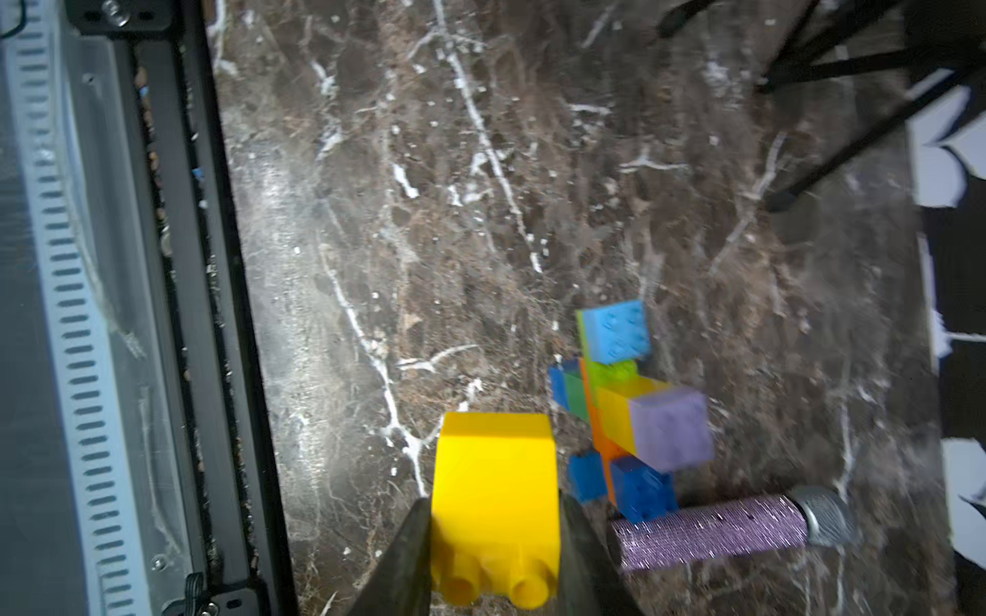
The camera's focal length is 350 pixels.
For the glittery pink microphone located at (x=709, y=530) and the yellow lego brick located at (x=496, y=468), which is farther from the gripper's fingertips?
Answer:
The glittery pink microphone.
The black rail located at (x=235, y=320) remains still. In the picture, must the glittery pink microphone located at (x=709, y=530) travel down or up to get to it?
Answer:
Up.
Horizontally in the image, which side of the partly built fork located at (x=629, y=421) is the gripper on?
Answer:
Left.
